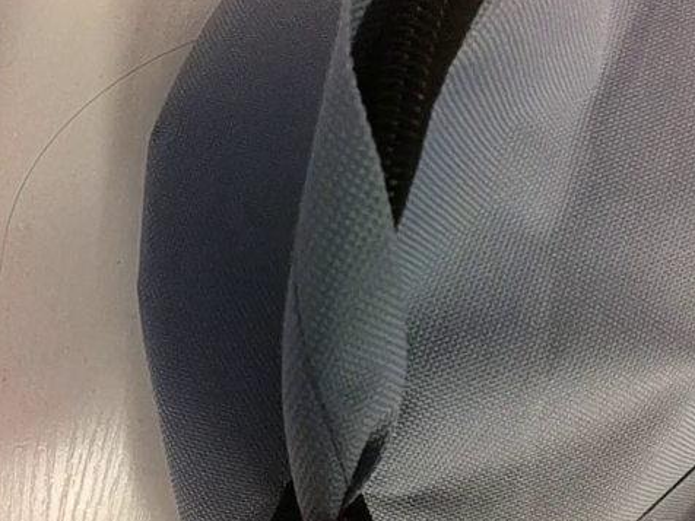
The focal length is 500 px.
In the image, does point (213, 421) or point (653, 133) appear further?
point (653, 133)

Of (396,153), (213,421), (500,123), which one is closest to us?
(396,153)

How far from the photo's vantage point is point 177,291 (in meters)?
0.111

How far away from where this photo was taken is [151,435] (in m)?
0.133

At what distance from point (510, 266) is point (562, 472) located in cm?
7.9

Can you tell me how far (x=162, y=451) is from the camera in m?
0.136

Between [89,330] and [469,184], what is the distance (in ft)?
0.362

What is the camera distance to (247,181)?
0.108m

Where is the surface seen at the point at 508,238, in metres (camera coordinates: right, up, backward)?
(0.046, 0.006, -0.138)

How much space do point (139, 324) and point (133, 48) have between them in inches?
3.07

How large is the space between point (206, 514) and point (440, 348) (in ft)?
0.247

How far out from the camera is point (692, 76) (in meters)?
0.142

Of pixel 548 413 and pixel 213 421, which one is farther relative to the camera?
pixel 548 413

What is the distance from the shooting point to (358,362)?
83 millimetres

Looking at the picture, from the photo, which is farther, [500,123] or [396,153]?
[500,123]

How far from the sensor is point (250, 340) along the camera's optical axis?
10.5cm

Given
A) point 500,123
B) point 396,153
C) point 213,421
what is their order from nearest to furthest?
point 396,153 → point 213,421 → point 500,123

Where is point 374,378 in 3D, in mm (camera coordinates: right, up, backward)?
(5, -20, -84)

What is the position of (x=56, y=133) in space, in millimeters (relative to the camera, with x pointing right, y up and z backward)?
(-76, 33, -112)

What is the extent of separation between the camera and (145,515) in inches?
5.21

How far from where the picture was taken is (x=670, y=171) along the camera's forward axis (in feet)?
0.477

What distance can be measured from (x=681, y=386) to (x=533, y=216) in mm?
99

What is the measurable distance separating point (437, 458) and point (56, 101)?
14.7 cm
